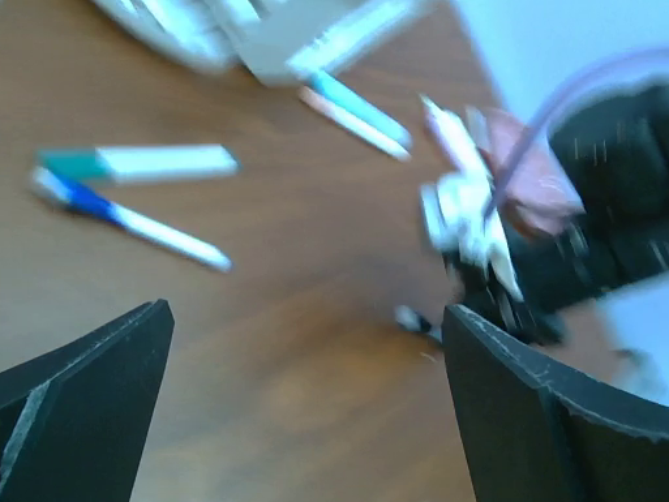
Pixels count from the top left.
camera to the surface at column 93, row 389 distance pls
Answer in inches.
3.9
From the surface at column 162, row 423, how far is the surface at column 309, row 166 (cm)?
23.3
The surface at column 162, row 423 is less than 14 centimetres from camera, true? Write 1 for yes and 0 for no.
0
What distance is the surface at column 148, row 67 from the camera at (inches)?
13.3
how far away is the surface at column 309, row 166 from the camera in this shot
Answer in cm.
42.0
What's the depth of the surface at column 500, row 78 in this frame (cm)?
84.4
